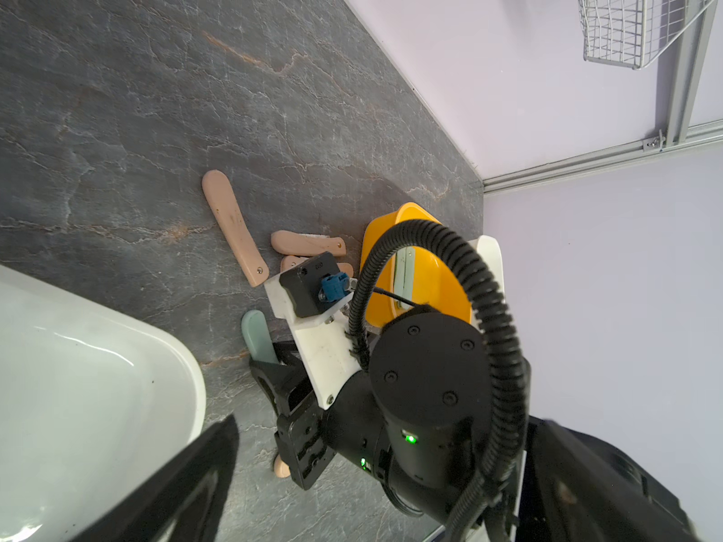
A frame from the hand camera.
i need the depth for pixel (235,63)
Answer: 293 millimetres
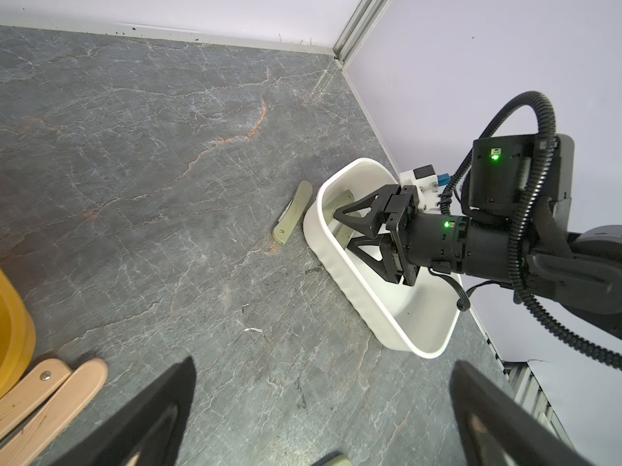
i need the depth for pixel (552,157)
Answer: 176 millimetres
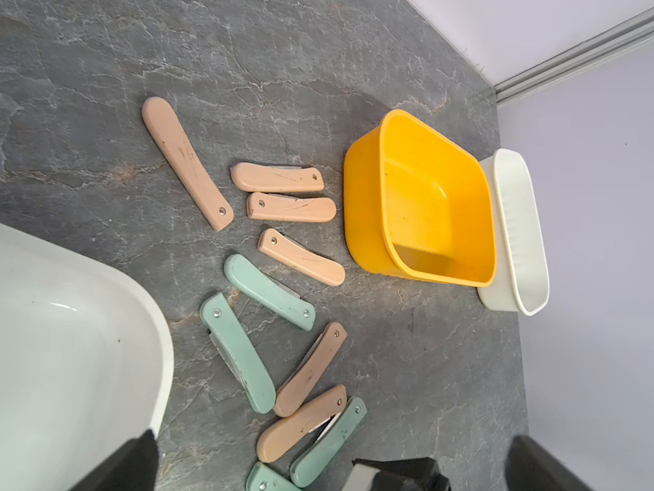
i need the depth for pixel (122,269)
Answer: 235 millimetres
